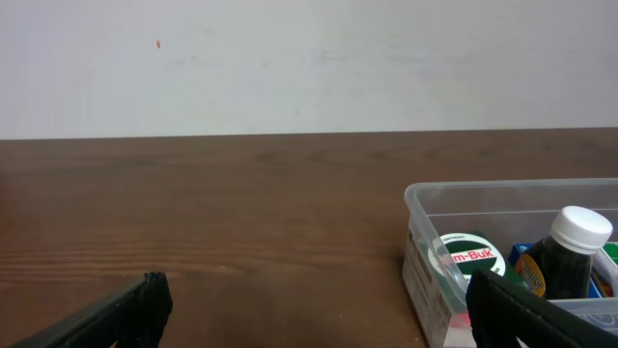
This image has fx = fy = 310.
**Question:** How far are the point at <588, 219> and the point at <285, 67> from each other in meters?
**Answer:** Looks like 0.461 meters.

**Question:** How far are the point at <328, 141> and the point at <293, 147> from each other in meters?
**Answer:** Looks like 0.070 meters.

**Question:** How far are the point at <465, 67> and the point at <435, 58> from each other in meters?
**Answer:** Looks like 0.062 meters.

**Question:** How far from the camera would you say the point at <435, 58> is in meters?
**Answer:** Close to 0.554 meters.

**Question:** Which has the larger distance to the camera, the point at <588, 219> or the point at <328, 141>?
**Answer:** The point at <328, 141> lies farther out.

**Question:** If I'm looking through this camera, how far away is the point at <293, 147> in meters?
**Answer:** Its depth is about 0.562 meters.

**Question:** Is it more than 1 meter from the camera to the point at <285, 67>? Answer yes or no.
**Answer:** no

